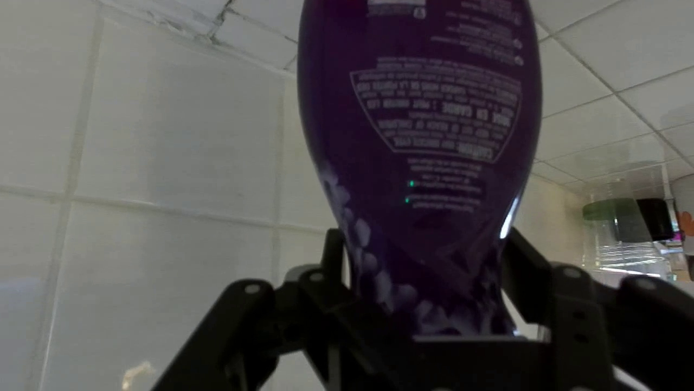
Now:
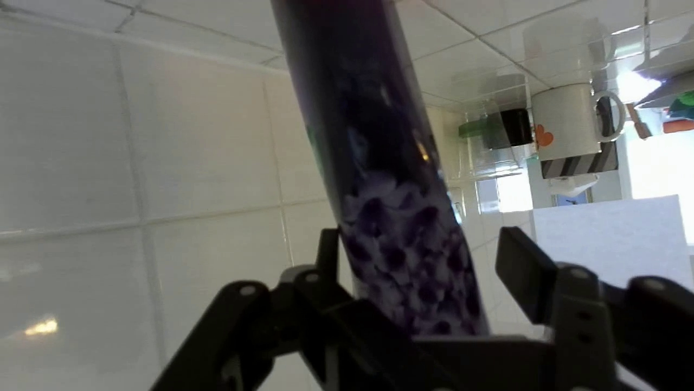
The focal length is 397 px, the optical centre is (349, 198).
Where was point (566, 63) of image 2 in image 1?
out of view
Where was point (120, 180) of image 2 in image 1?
[264, 184]
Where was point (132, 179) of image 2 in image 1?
[274, 185]
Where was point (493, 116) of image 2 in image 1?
[625, 199]
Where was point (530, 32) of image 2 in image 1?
[677, 90]
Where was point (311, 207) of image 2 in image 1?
hidden
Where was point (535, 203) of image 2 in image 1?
hidden
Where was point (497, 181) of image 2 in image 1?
hidden
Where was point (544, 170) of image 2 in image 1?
[690, 267]
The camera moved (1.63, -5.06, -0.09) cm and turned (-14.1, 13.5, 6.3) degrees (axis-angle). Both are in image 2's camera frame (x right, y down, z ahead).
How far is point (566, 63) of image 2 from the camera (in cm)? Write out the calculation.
Match in image 1: out of view, so can't triangulate
Depth: about 44.8 cm
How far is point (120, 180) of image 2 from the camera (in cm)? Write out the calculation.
Match in image 1: (264, 184)
Lens distortion: small
Corrected for the turn = (264, 184) rotated by (14.1, -13.5, -6.3) degrees = (146, 94)
Parallax in y = 94 - 180 = -86 px
Pixels from centre = 94 - 198 = -104 px
Depth = (focal length * move down - pixels from centre * move ahead) / parallax = (397 * (-5.06) - (-104) * (-0.09)) / (-86) = (-2008.82 - 9.36) / (-86) = -2018.18 / (-86) = 23.5 cm
